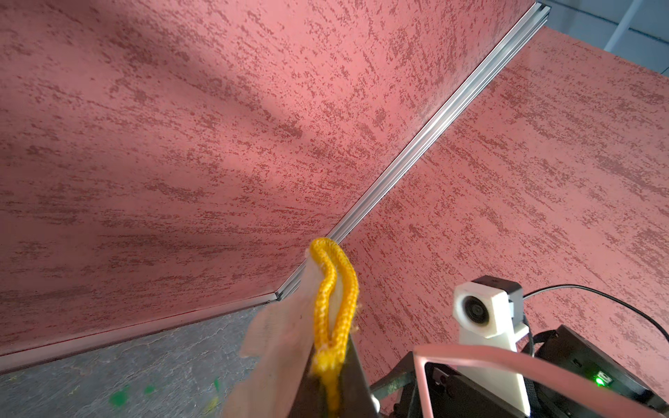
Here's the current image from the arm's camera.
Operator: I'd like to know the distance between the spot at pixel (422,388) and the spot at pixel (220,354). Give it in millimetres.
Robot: Looks like 483 millimeters.
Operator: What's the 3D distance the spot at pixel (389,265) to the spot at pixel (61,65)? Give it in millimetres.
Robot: 622 millimeters or so.
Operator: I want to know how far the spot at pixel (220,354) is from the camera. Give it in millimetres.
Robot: 514 millimeters from the camera.
